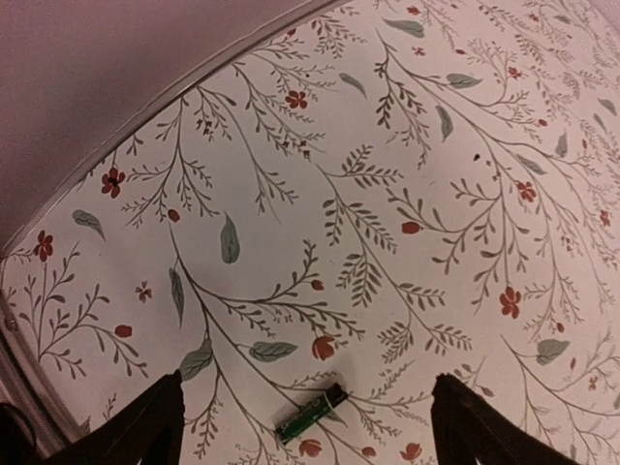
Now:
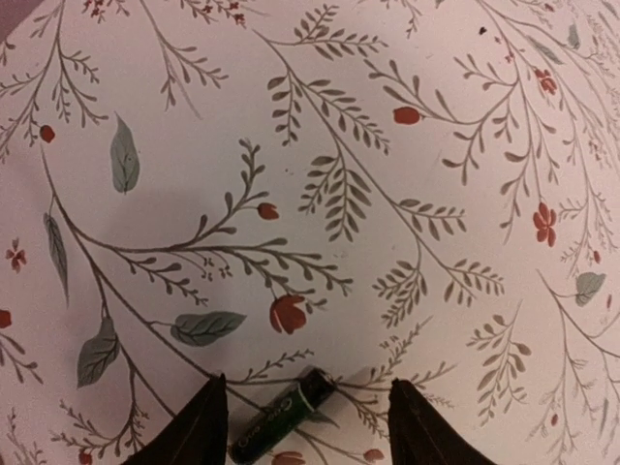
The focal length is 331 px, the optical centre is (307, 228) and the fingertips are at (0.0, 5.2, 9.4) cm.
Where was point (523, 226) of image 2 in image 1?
[491, 303]
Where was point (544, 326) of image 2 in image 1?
[506, 377]
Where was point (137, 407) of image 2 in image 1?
[216, 398]
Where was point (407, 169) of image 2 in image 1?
[407, 263]
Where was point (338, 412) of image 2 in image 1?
[347, 415]
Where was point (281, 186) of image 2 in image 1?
[326, 270]
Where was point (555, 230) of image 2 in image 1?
[519, 306]
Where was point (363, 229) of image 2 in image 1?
[374, 300]
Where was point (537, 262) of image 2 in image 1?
[501, 329]
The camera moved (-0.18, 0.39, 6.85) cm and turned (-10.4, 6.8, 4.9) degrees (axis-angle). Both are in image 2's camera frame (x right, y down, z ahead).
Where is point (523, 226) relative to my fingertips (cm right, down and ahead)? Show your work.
In image 1: (491, 303)
Lens distortion: large, but it mostly cancels out here
Without the rotation = (491, 303) rotated by (10.4, -6.8, -4.9) degrees = (442, 226)
Disparity in x = 442 - 523 = -81 px
Pixels from centre = 442 - 307 = 135 px
Depth = (focal length · move right - pixels from centre · move ahead) / disparity = (331 · (-0.18) - 135 · 6.85) / (-81) = (-59.58 - 924.75) / (-81) = -984.33 / (-81) = 12.2 cm
Right of the camera ≈ 9.3 cm
Down from the camera ≈ -0.1 cm
Offset = (right, down, depth) - fingertips = (9.3, -0.1, 12.2) - (0.0, 5.2, 9.4) = (9.3, -5.3, 2.8) cm
Is that point where the fingertips would close? no
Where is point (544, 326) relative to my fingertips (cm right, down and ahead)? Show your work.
In image 1: (506, 377)
Lens distortion: large, but it mostly cancels out here
Without the rotation = (506, 377) rotated by (10.4, -6.8, -4.9) degrees = (455, 289)
Disparity in x = 455 - 544 = -89 px
Pixels from centre = 455 - 307 = 148 px
Depth = (focal length · move right - pixels from centre · move ahead) / disparity = (331 · (-0.18) - 148 · 6.85) / (-89) = (-59.58 - 1013.8) / (-89) = -1073.38 / (-89) = 12.1 cm
Right of the camera ≈ 10.9 cm
Down from the camera ≈ 4.5 cm
Offset = (right, down, depth) - fingertips = (10.9, 4.5, 12.1) - (0.0, 5.2, 9.4) = (10.9, -0.7, 2.7) cm
Is that point where the fingertips would close? no
